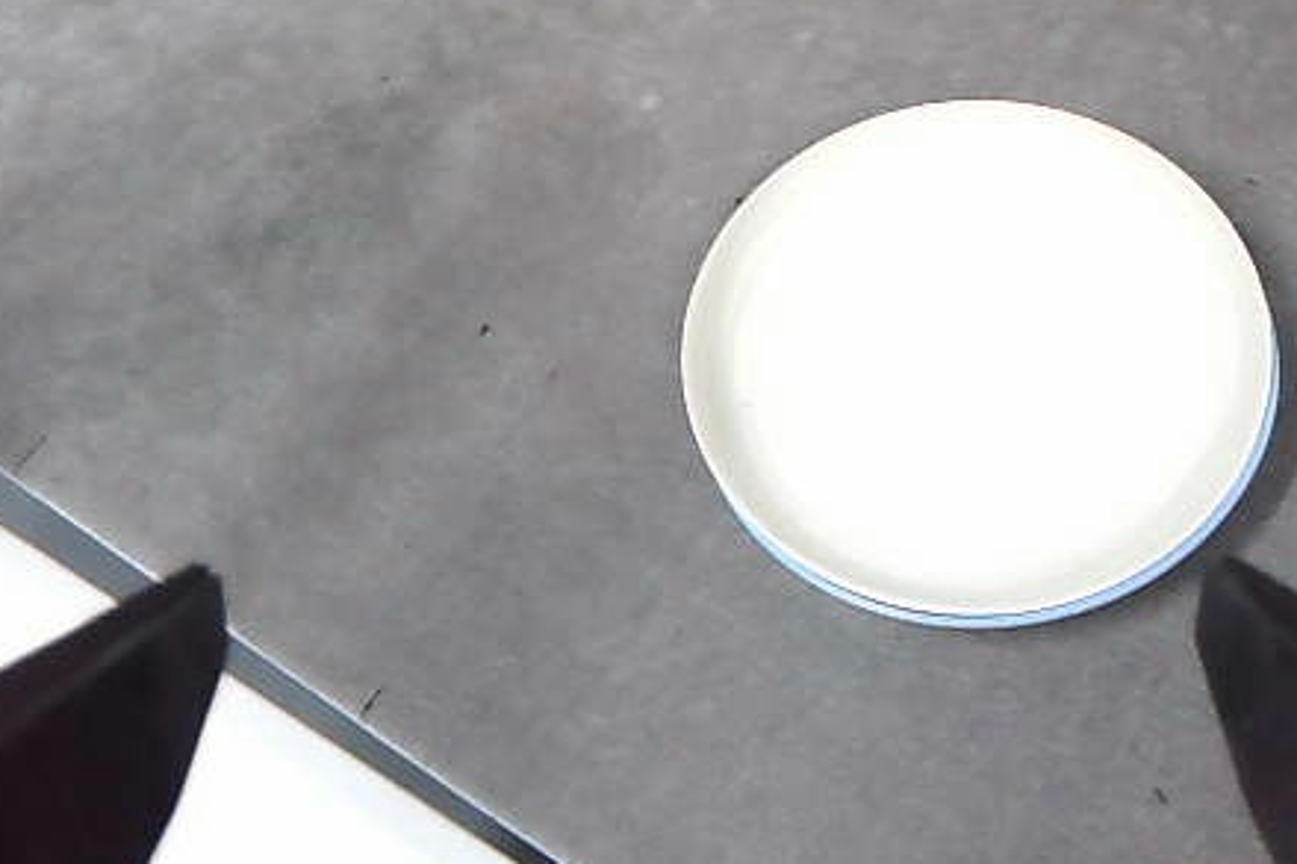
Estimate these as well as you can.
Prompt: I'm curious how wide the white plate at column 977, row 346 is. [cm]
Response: 20.2

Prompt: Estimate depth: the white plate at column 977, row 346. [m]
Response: 0.491

